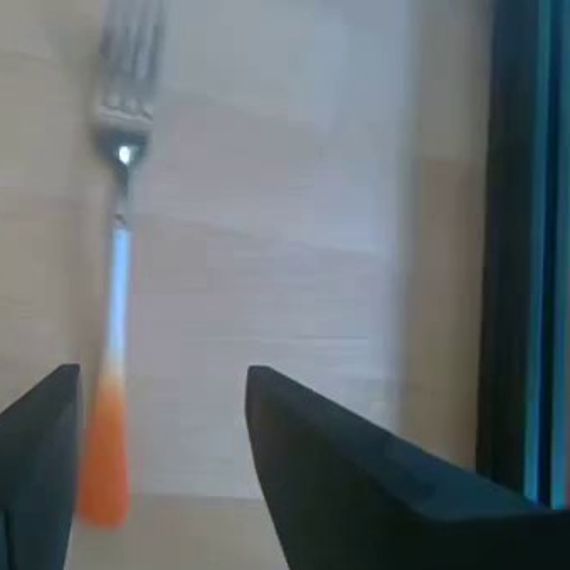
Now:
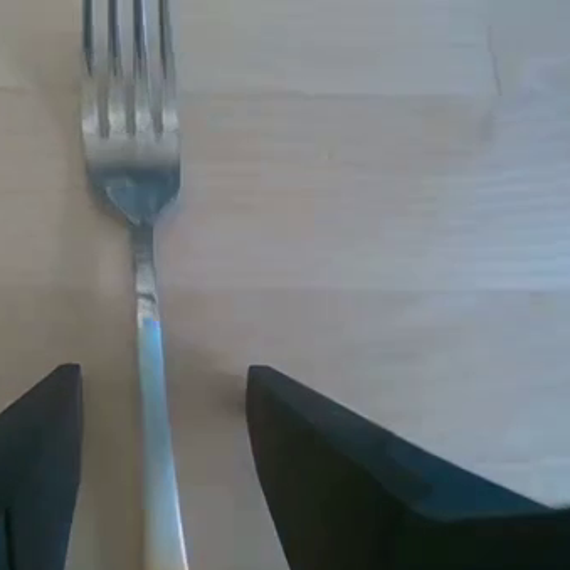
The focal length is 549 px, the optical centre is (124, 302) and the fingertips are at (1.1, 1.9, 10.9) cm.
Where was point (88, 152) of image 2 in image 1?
[94, 114]
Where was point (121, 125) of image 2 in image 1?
[117, 103]
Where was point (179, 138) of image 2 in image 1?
[152, 121]
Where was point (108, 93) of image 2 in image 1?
[114, 78]
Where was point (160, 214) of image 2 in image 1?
[136, 165]
